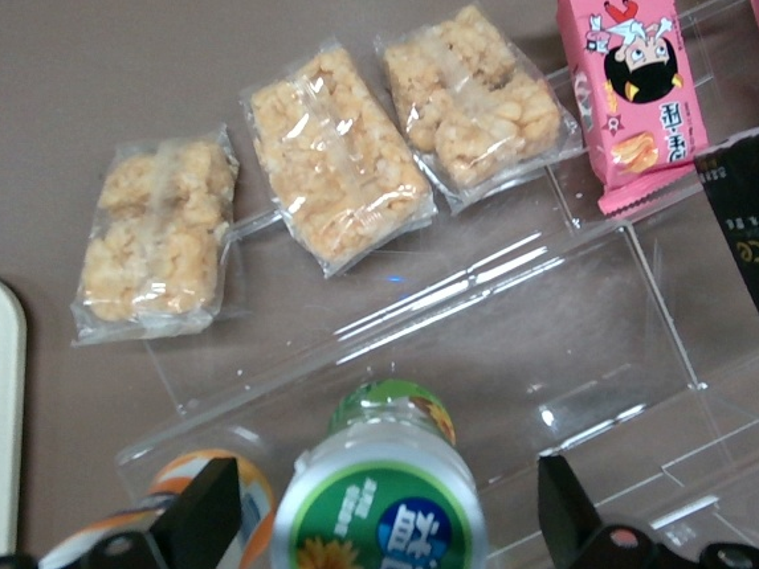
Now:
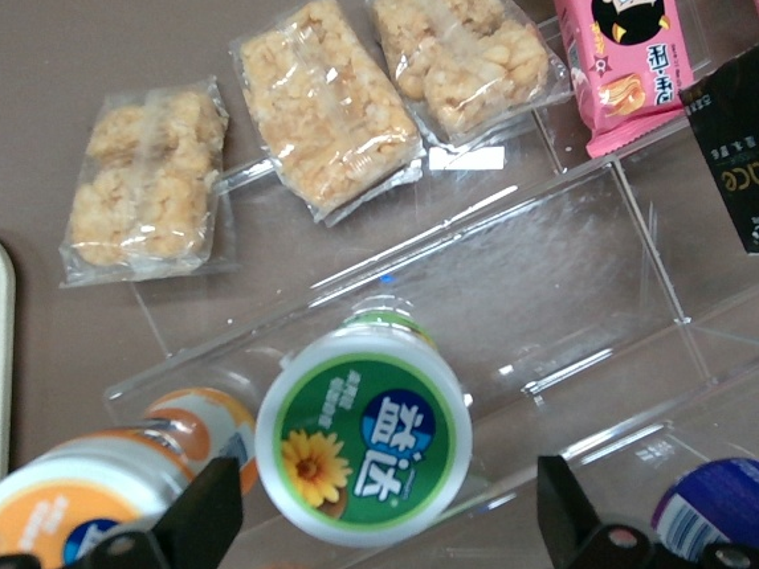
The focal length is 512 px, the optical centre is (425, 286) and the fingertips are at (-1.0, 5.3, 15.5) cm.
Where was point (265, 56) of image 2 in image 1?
[276, 107]
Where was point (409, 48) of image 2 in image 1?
[420, 100]
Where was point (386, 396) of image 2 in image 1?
[402, 504]
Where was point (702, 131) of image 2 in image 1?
[717, 200]
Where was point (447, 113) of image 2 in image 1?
[458, 170]
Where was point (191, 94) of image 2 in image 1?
[202, 145]
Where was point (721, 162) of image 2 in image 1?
[736, 233]
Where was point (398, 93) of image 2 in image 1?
[408, 146]
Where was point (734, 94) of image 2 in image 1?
[750, 172]
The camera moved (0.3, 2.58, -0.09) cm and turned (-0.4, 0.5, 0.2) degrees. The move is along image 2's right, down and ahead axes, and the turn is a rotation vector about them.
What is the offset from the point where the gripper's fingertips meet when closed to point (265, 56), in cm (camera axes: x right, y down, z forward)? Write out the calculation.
In image 1: (276, 107)
Lens distortion: small
Without the rotation = (276, 107) rotated by (0.4, -0.5, -0.2) degrees = (270, 103)
Disparity in y = 103 - 56 = 47 px
Pixels from centre = 103 - 286 = -183 px
Depth = (focal length * move down - pixels from centre * move ahead) / disparity = (512 * 2.58 - (-183) * (-0.09)) / 47 = (1320.96 - 16.47) / 47 = 1304.49 / 47 = 27.8 cm
Right of the camera ~ -8.7 cm
Down from the camera ~ -12.6 cm
Offset = (right, down, depth) - fingertips = (-8.7, -12.6, 27.8) - (-1.0, 5.3, 15.5) = (-7.7, -17.9, 12.3) cm
Is that point where the fingertips would close? no
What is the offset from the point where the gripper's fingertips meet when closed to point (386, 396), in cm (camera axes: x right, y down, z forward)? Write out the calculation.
In image 1: (402, 504)
Lens distortion: small
Without the rotation = (402, 504) rotated by (0.4, -0.5, -0.2) degrees = (398, 500)
Disparity in y = 500 - 396 = 104 px
Pixels from centre = 500 - 286 = 214 px
Depth = (focal length * move down - pixels from centre * move ahead) / disparity = (512 * 2.58 - 214 * (-0.09)) / 104 = (1320.96 - (-19.26)) / 104 = 1340.22 / 104 = 12.9 cm
Right of the camera = (x - centre x) * depth / focal length = (386 - 425) * 12.9 / 512 = -1.0 cm
Down from the camera = (y - centre y) * depth / focal length = (396 - 286) * 12.9 / 512 = 2.8 cm
Offset = (right, down, depth) - fingertips = (-1.0, 2.8, 12.9) - (-1.0, 5.3, 15.5) = (0.0, -2.5, -2.6) cm
Is that point where the fingertips would close? no
